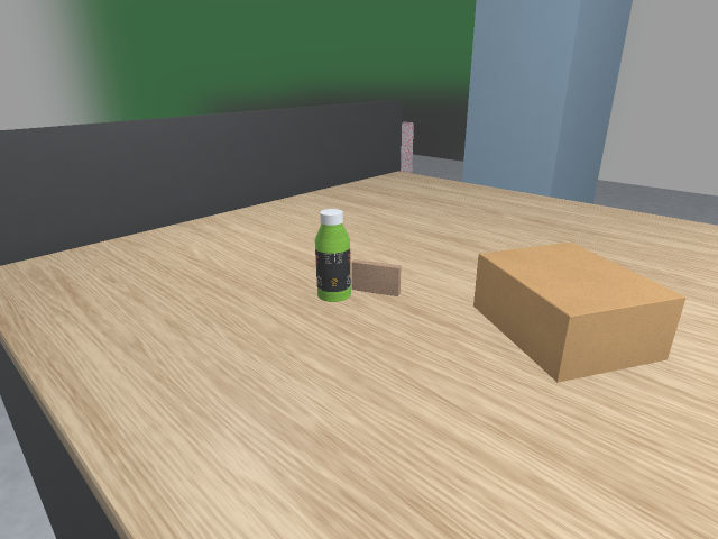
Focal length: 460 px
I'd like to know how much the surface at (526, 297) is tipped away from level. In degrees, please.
90 deg
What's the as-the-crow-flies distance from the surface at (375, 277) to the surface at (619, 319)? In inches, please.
11.9 inches
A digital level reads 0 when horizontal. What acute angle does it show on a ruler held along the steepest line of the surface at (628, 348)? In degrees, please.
90 deg
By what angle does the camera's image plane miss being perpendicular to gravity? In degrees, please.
67 deg
